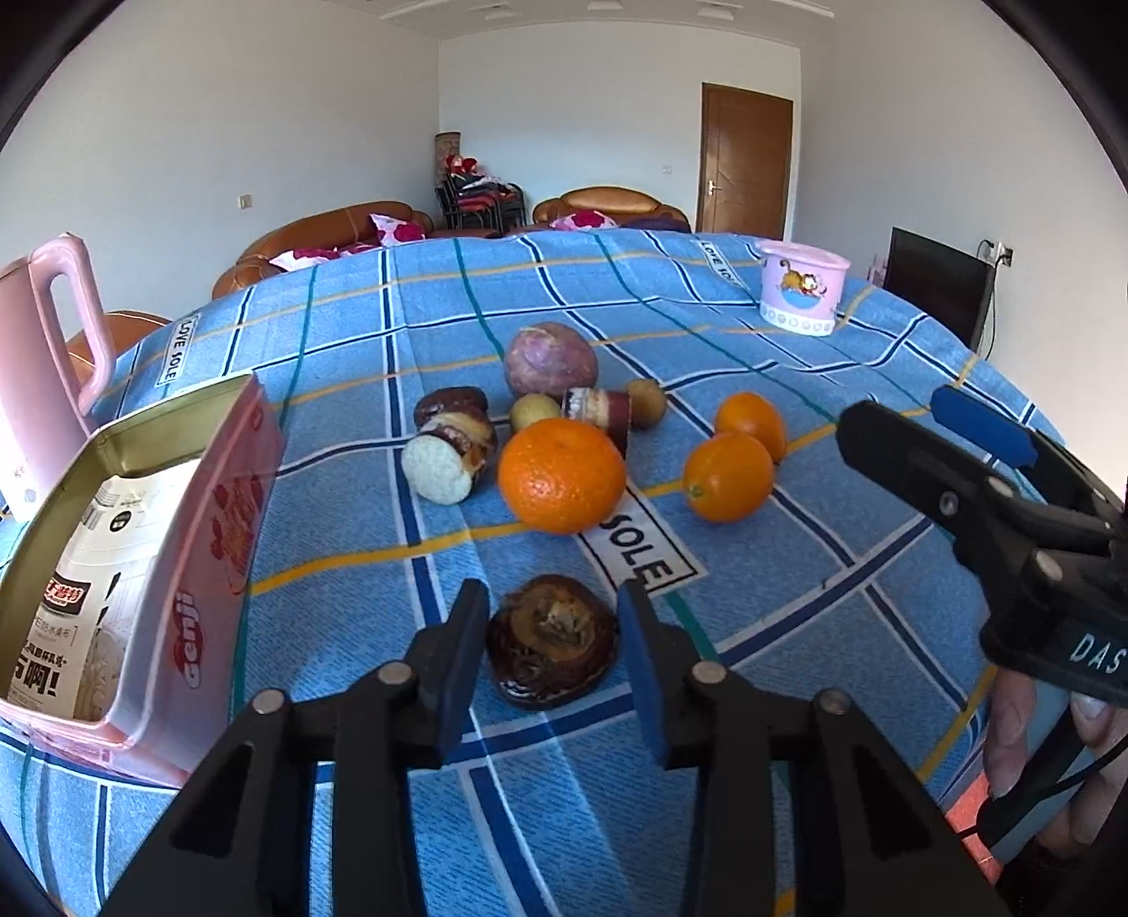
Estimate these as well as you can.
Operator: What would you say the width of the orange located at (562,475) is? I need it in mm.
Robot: 45 millimetres
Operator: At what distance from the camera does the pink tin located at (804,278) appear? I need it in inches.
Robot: 12.8 inches
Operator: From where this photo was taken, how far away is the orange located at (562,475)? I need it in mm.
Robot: 147 millimetres
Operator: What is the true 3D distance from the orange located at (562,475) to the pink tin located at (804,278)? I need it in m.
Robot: 0.355 metres
